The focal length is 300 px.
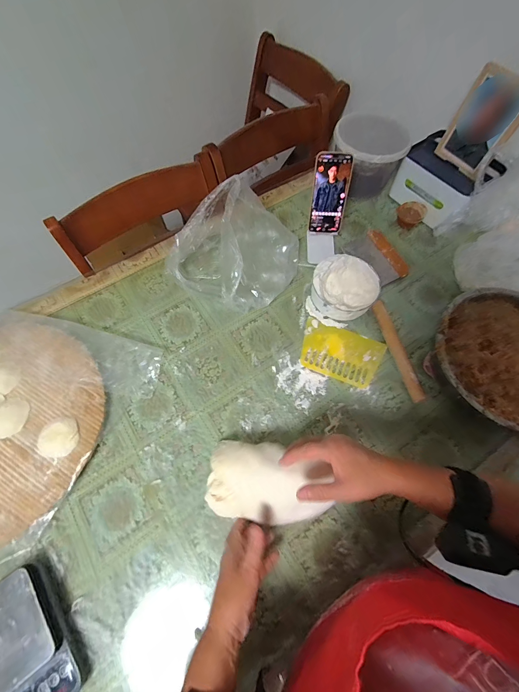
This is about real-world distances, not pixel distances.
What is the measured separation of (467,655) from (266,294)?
1.807 ft

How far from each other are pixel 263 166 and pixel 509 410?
3.672 ft

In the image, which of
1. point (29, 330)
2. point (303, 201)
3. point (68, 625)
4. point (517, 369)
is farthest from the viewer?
point (303, 201)

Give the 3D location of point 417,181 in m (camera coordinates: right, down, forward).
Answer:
(0.383, -0.400, 0.715)

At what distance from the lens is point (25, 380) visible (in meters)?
0.561

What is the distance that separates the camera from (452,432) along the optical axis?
1.933ft

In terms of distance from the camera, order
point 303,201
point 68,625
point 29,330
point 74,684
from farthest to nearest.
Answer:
point 303,201, point 29,330, point 68,625, point 74,684

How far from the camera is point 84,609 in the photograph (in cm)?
44.1

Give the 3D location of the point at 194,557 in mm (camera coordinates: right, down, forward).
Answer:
(-104, 337, 471)

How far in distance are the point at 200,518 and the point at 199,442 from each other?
122 millimetres

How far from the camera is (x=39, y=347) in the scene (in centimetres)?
58.3

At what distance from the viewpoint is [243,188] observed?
0.618 m

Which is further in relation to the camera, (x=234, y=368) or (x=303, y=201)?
(x=303, y=201)

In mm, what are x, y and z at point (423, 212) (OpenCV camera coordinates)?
(412, -335, 740)

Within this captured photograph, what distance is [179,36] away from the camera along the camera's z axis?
1.215 m

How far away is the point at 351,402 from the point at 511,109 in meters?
0.636

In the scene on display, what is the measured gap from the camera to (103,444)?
0.537m

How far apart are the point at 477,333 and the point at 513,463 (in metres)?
0.246

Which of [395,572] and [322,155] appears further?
[322,155]

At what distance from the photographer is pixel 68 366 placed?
572 mm

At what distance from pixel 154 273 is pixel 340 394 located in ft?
1.641

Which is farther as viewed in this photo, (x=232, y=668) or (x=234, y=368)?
(x=234, y=368)

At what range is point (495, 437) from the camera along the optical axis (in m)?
0.556
